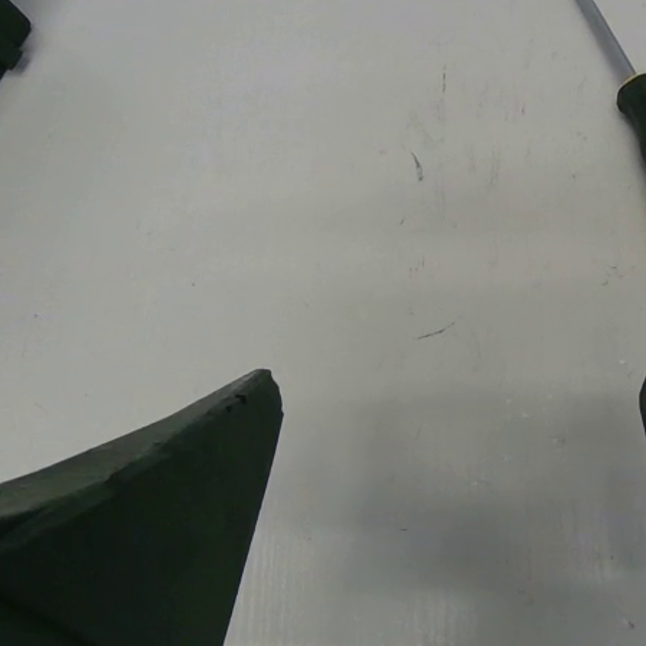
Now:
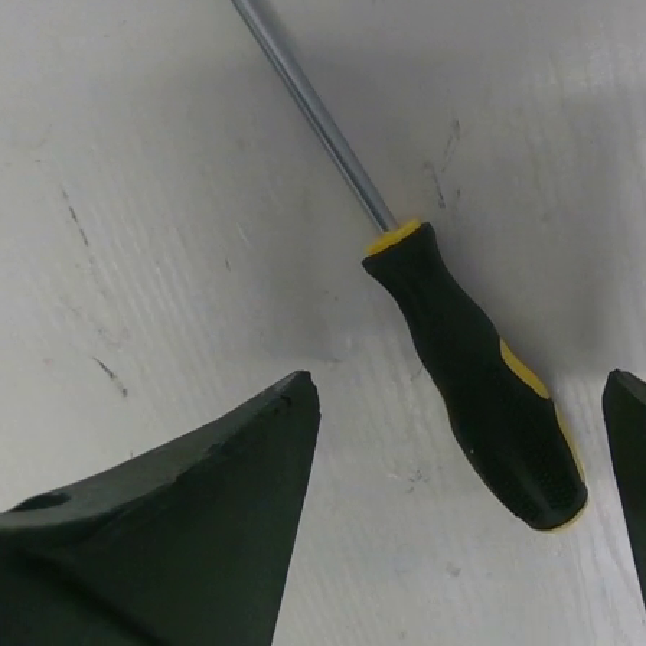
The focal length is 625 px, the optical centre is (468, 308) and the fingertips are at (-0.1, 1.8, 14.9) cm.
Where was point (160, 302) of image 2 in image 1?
[471, 126]
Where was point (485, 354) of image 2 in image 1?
out of view
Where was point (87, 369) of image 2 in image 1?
[404, 159]
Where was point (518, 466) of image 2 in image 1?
out of view
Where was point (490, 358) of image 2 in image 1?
out of view
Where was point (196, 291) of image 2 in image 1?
[497, 123]
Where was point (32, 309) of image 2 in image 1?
[390, 121]
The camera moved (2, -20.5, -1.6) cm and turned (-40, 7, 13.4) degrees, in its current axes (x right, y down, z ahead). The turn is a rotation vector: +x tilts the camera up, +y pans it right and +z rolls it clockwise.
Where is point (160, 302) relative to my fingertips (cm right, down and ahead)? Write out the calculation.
Same point in image 1: (471, 126)
Lens distortion: small
Corrected for the turn = (471, 126) rotated by (40, -7, -13.4) degrees = (212, -609)
Shift in y = -609 - 302 = -911 px
Pixels from centre = -609 - 308 = -917 px
Depth = (focal length · move down - pixels from centre · move ahead) / shift = (625 · (-20.5) - (-917) · (-1.6)) / (-911) = (-12812.5 - 1467.2) / (-911) = -14279.7 / (-911) = 15.7 cm
Right of the camera = (x - centre x) · depth / focal length = (160 - 468) · 15.7 / 625 = -7.7 cm
Down from the camera = (y - centre y) · depth / focal length = (302 - 308) · 15.7 / 625 = -0.2 cm
From the fingertips = (right, down, depth) - fingertips = (-7.7, -0.2, 15.7) - (-0.1, 1.8, 14.9) = (-7.6, -2.0, 0.8) cm
Between the fingers? no
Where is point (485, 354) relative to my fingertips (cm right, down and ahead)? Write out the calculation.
Same point in image 1: out of view, so can't triangulate
Depth by eye ≈ 14.2 cm
Right of the camera = (x - centre x) · depth / focal length = (485 - 468) · 14.2 / 625 = 0.4 cm
Down from the camera = (y - centre y) · depth / focal length = (354 - 308) · 14.2 / 625 = 1.0 cm
From the fingertips = (right, down, depth) - fingertips = (0.4, 1.0, 14.2) - (-0.1, 1.8, 14.9) = (0.5, -0.8, -0.7) cm
Between the fingers? maybe
